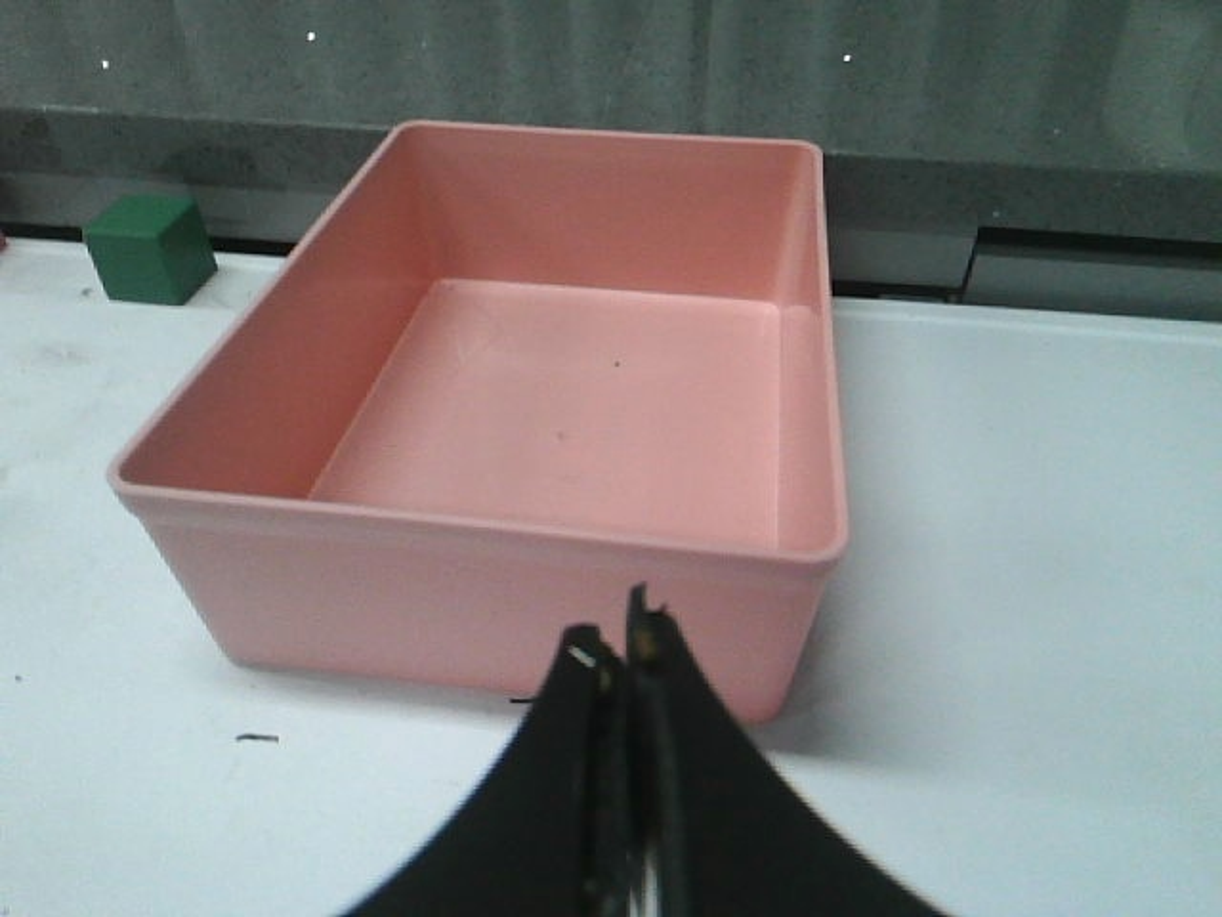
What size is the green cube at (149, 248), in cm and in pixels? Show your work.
Physical span ≈ 6.4 cm
Edge pixels: (149, 195), (149, 300)
Span in pixels = 300 - 195 = 105 px
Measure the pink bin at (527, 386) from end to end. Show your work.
Physical span ≈ 23.6 cm
Edge pixels: (170, 399), (840, 434)
Span in pixels = √((840 - 170)² + (434 - 399)²) = 671 px
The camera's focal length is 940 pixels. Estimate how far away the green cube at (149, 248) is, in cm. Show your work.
Distance from the camera = focal length × physical span / span in pixels = 940 × 6.4 / 105 = 57.3 cm
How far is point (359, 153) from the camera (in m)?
0.564
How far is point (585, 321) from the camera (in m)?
0.558
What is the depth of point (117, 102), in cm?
58.4
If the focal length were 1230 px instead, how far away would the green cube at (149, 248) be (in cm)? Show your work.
Distance from the camera = focal length × physical span / span in pixels = 1230 × 6.4 / 105 = 75.0 cm
